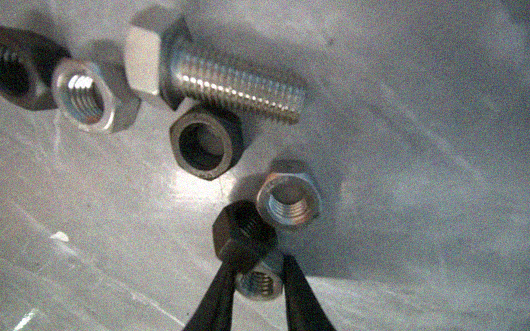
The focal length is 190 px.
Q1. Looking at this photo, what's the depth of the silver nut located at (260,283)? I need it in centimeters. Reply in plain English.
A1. As far as I can tell, the silver nut located at (260,283) is 8.8 centimeters from the camera.

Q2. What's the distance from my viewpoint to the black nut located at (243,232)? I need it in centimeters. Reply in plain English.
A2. From the lens, the black nut located at (243,232) is about 7.0 centimeters away.

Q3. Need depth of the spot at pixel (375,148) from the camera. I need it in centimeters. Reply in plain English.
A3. The distance between the lens and the spot at pixel (375,148) is 7.0 centimeters.

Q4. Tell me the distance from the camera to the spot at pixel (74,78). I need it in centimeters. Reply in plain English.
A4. Along the camera's viewing axis, the spot at pixel (74,78) is 6.5 centimeters out.

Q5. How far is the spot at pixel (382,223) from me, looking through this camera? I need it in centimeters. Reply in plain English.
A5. The camera depth at the spot at pixel (382,223) is 8.0 centimeters.

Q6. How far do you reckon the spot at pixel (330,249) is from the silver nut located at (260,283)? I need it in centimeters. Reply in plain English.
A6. Going straight from the spot at pixel (330,249) to the silver nut located at (260,283) covers 3.7 centimeters.

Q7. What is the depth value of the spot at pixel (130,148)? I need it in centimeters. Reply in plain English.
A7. As far as I can tell, the spot at pixel (130,148) is 8.4 centimeters from the camera.

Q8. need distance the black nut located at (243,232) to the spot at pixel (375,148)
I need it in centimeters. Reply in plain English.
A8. The Euclidean distance from the black nut located at (243,232) to the spot at pixel (375,148) measures 5.8 centimeters.

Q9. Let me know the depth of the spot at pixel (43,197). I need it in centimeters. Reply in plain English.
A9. The spot at pixel (43,197) lies at roughly 10.3 centimeters from the camera.

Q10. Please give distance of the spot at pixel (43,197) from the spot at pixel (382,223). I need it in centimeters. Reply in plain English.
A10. distance from the spot at pixel (43,197) to the spot at pixel (382,223) is roughly 17.5 centimeters

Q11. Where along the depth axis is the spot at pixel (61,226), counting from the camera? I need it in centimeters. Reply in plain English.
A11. From the viewpoint of this photo, the spot at pixel (61,226) is 10.9 centimeters away.

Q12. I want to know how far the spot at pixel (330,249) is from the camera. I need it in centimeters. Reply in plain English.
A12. From the lens, the spot at pixel (330,249) is about 8.8 centimeters away.

